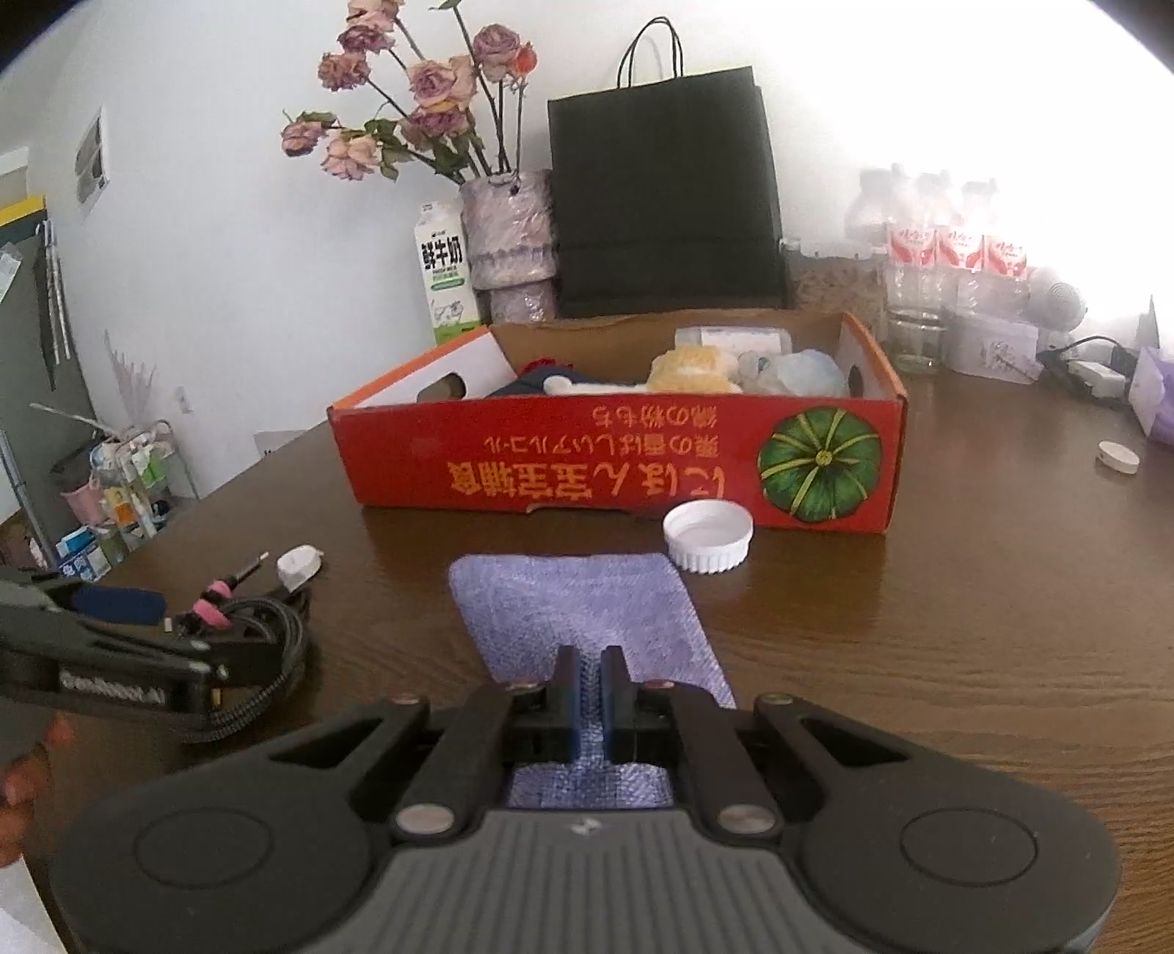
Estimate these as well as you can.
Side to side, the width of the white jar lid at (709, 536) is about 0.040 m.
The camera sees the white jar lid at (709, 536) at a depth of 0.241 m.
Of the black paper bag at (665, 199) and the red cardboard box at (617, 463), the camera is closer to the red cardboard box.
